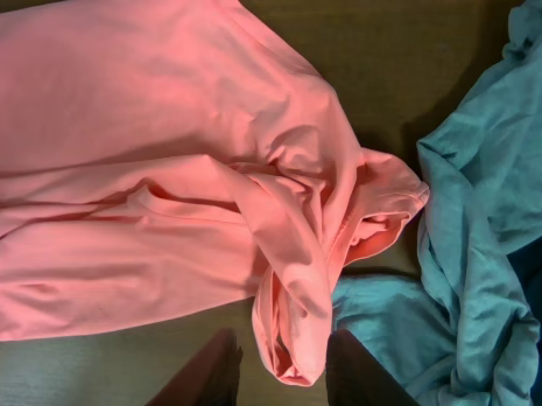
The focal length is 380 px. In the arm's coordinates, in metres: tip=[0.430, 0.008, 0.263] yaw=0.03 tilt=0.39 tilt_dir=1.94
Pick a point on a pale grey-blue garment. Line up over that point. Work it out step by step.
Pale grey-blue garment: at (495, 155)
Going straight down, the gripper lands at: (318, 239)
Offset right in the picture ≈ 0.142 m
Offset up in the picture ≈ 0.067 m
Picture right, in the arm's axes = (cos(yaw), sin(yaw)) = (cos(0.03), sin(0.03)) = (1.000, 0.030)
Picture up, in the arm's axes = (-sin(yaw), cos(yaw)) = (-0.030, 1.000)
Move = offset right * picture right + offset up * picture up = 0.142 * (1.000, 0.030) + 0.067 * (-0.030, 1.000) = (0.140, 0.071) m
New position = tip + move = (0.430, 0.008) + (0.140, 0.071) = (0.570, 0.079) m
Length of the move = sqrt(0.140^2 + 0.071^2) = 0.157 m
Lined up before moving (within 0.02 m)? 0.157 >= 0.02, so no
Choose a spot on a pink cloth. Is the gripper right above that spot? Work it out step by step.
Pink cloth: at (150, 186)
Going straight down, the gripper lands at: (318, 239)
Offset right in the picture ≈ -0.156 m
Offset up in the picture ≈ 0.042 m
Picture right, in the arm's axes = (cos(yaw), sin(yaw)) = (cos(0.03), sin(0.03)) = (1.000, 0.030)
Picture up, in the arm's axes = (-sin(yaw), cos(yaw)) = (-0.030, 1.000)
Move = offset right * picture right + offset up * picture up = -0.156 * (1.000, 0.030) + 0.042 * (-0.030, 1.000) = (-0.157, 0.037) m
New position = tip + move = (0.430, 0.008) + (-0.157, 0.037) = (0.273, 0.045) m
Length of the move = sqrt((-0.157)^2 + 0.037^2) = 0.161 m
Lined up (within 0.02 m)? 0.161 >= 0.02, so no
